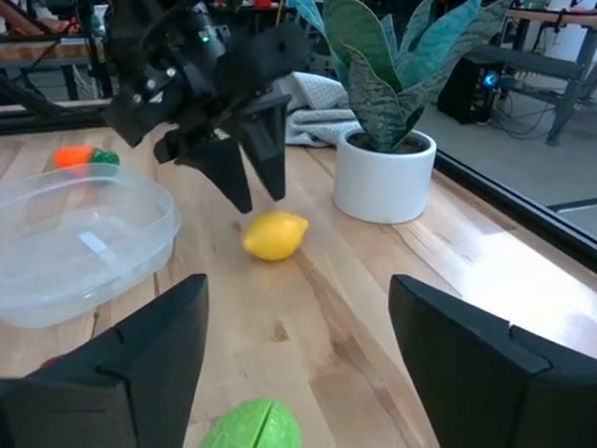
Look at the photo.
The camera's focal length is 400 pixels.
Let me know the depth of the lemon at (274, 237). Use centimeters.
33.8 centimeters
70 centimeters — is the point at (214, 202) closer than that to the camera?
yes
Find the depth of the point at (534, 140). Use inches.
115.3 inches
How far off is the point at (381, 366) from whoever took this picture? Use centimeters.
26.8 centimeters
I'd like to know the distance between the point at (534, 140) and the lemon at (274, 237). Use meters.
3.140 meters
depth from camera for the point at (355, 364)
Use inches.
10.6 inches
